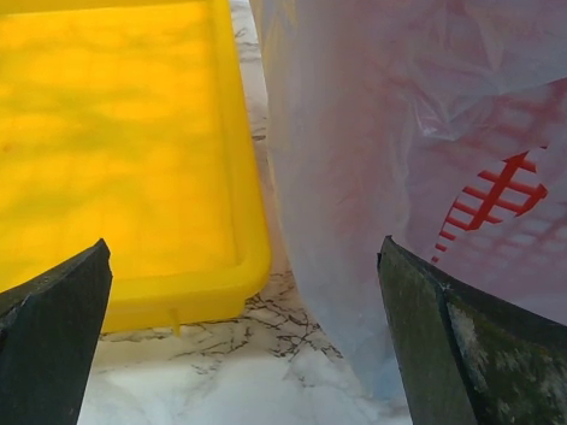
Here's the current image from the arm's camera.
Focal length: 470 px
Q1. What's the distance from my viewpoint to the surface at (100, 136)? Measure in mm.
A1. Somewhere near 346 mm.

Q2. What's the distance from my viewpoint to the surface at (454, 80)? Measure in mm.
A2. Somewhere near 105 mm.

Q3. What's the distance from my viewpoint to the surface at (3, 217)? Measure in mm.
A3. Somewhere near 297 mm.

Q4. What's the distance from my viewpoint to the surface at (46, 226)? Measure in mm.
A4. Somewhere near 295 mm.

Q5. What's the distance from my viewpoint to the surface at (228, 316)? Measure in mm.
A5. Somewhere near 259 mm.

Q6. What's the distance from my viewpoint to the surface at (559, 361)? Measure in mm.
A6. Somewhere near 62 mm.

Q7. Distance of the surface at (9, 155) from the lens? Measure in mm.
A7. 331 mm.

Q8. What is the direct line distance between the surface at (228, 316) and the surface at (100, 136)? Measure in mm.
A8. About 178 mm apart.

